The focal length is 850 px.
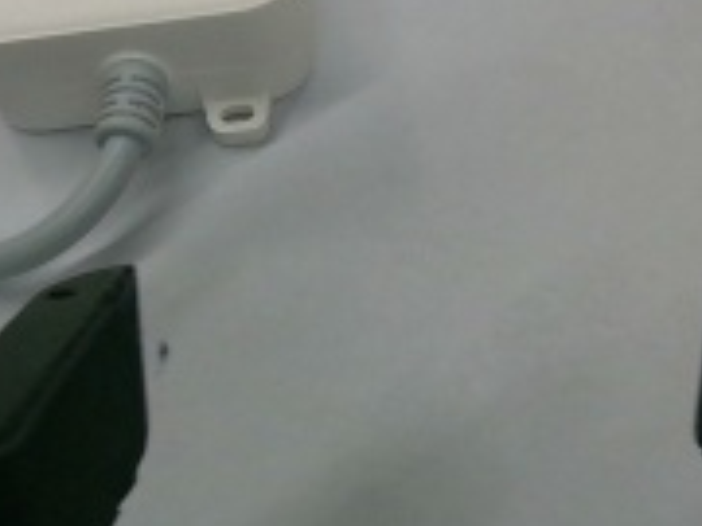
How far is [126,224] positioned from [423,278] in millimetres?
60

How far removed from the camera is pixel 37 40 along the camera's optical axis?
0.16 meters

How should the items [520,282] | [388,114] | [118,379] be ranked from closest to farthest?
[118,379], [520,282], [388,114]

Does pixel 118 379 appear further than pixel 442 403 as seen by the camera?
No

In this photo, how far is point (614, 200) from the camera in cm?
16.7

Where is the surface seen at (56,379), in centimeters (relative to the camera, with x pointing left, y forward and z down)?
(2.6, 7.5, 1.0)

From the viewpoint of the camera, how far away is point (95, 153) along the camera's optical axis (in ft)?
0.58

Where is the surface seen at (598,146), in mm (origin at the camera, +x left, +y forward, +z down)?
(-51, 174, -24)

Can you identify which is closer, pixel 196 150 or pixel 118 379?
pixel 118 379

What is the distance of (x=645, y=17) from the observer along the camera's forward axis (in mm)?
191

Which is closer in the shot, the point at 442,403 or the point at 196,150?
the point at 442,403

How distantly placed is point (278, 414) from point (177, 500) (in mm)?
22

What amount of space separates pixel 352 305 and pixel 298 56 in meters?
0.05

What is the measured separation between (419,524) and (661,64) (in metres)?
0.11

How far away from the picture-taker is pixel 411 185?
0.17 metres

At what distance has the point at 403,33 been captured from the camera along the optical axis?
7.57 inches

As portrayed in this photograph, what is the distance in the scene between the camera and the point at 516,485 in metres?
0.14

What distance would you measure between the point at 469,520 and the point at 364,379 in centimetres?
3.0

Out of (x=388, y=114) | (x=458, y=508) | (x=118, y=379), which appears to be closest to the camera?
(x=118, y=379)

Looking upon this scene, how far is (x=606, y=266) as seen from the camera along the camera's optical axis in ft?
0.53

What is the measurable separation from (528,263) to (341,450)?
0.165 feet

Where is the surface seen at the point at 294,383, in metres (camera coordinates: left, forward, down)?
(0.010, 0.151, 0.022)

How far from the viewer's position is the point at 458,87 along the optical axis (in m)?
0.18
